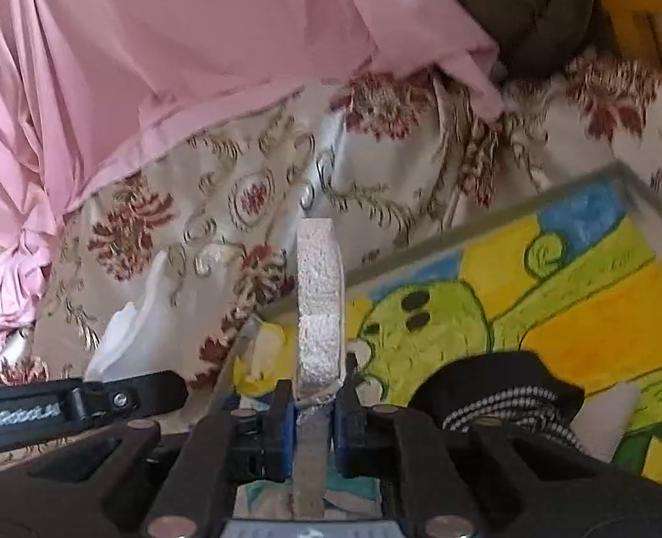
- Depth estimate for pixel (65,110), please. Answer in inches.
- Somewhere near 33.5 inches.
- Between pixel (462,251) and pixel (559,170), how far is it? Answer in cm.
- I get 13.6 centimetres.
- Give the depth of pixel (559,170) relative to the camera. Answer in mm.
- Roughly 401 millimetres.
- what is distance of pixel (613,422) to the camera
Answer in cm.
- Estimated at 18.3 centimetres.
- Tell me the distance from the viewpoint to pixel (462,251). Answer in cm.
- That's 37.5 centimetres.
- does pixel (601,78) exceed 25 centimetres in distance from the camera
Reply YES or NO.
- YES
